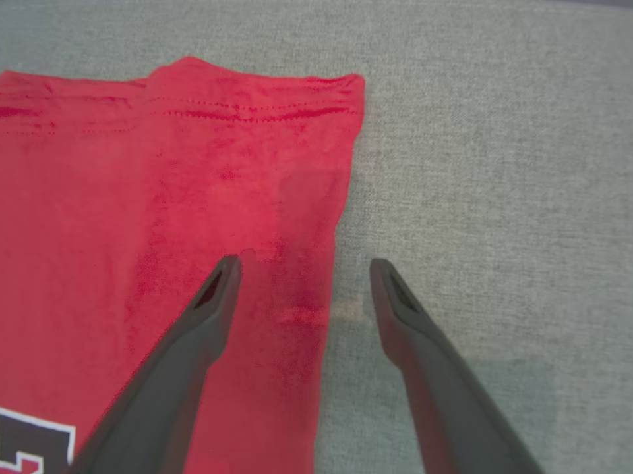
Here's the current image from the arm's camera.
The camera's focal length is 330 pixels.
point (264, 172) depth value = 5.4in
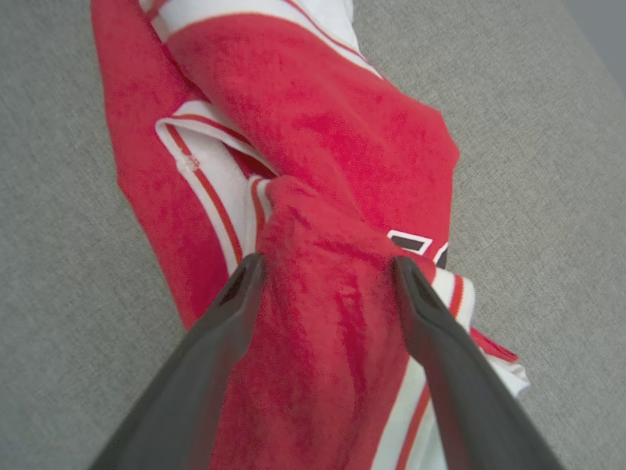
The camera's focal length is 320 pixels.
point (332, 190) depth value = 4.6in
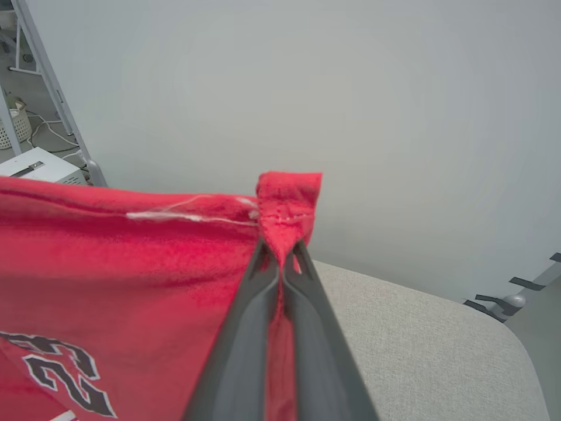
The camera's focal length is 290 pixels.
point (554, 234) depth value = 20.6in
